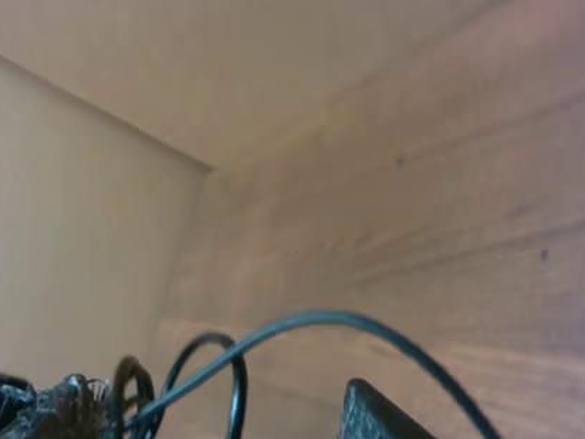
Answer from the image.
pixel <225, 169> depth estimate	104.0cm
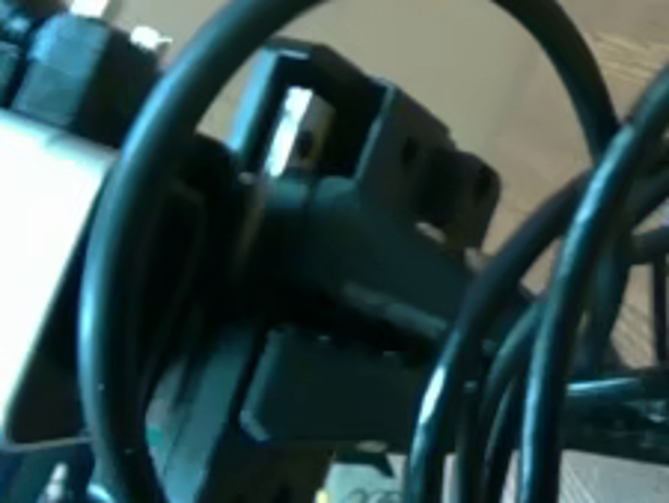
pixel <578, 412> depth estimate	16.3cm
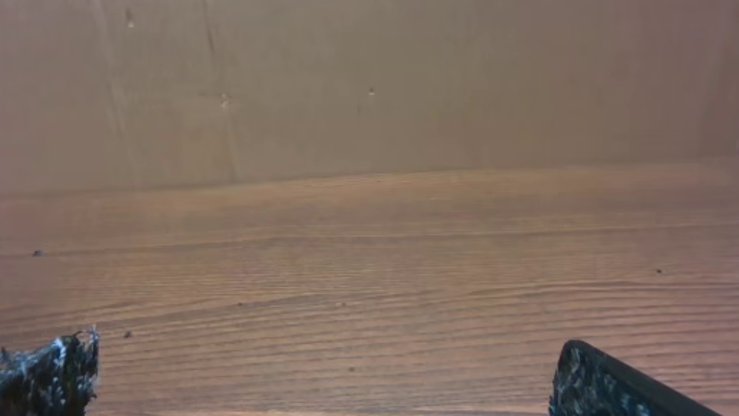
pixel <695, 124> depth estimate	61.5cm
